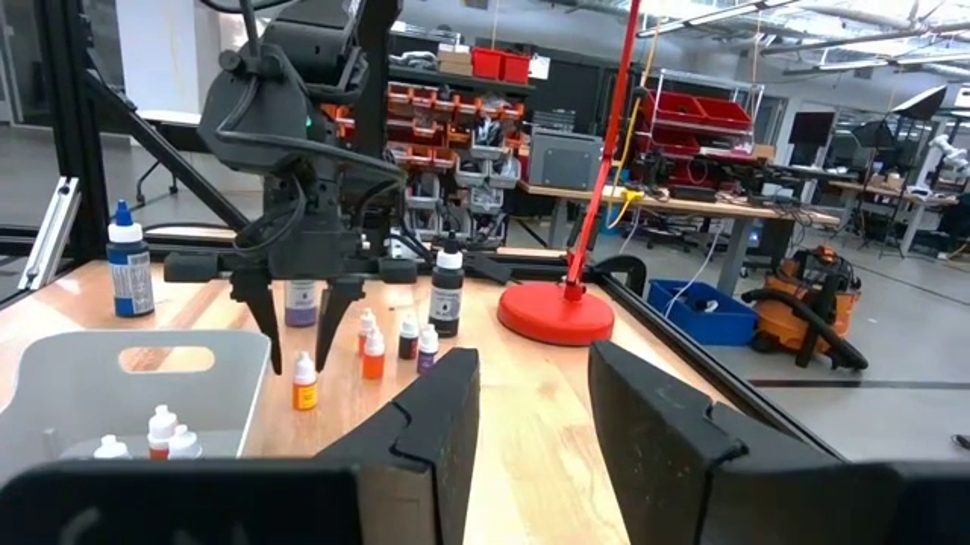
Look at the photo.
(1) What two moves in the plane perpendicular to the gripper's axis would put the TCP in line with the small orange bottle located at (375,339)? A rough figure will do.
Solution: left by 11 cm, down by 15 cm
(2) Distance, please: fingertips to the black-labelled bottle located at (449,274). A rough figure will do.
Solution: 42 cm
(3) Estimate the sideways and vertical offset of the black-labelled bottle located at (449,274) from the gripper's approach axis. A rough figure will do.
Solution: left by 5 cm, down by 13 cm
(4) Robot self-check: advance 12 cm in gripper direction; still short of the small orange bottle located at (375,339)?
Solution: yes
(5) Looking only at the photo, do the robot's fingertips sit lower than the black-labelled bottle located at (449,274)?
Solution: yes
